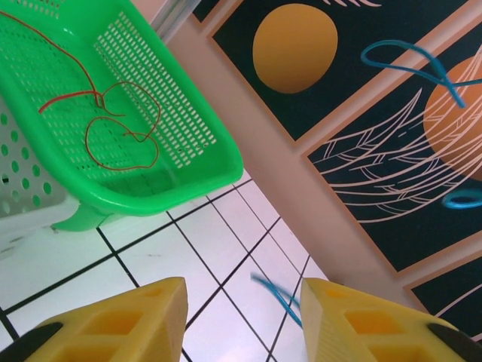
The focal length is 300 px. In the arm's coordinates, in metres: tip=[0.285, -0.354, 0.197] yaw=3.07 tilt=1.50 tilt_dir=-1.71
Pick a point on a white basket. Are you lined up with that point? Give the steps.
White basket: pixel (35, 203)
Going straight down, the gripper lands: below the image
Error right in the image ≈ -0.072 m
Error up in the image ≈ 0.102 m
Image right, in the arm's axes = (cos(yaw), sin(yaw)) = (cos(3.07), sin(3.07)) = (-0.997, 0.072)
Image up, in the arm's axes = (-sin(yaw), cos(yaw)) = (-0.072, -0.997)
Move = error right × image right + error up × image up = -0.072 × (-0.997, 0.072) + 0.102 × (-0.072, -0.997) = (0.064, -0.107) m
Goal = tip + move = (0.285, -0.354) + (0.064, -0.107) = (0.349, -0.461) m
Length of the move = √(0.064² + (-0.107)²) = 0.125 m
Lined up (within 0.02 m)? 0.125 ≥ 0.02, so no
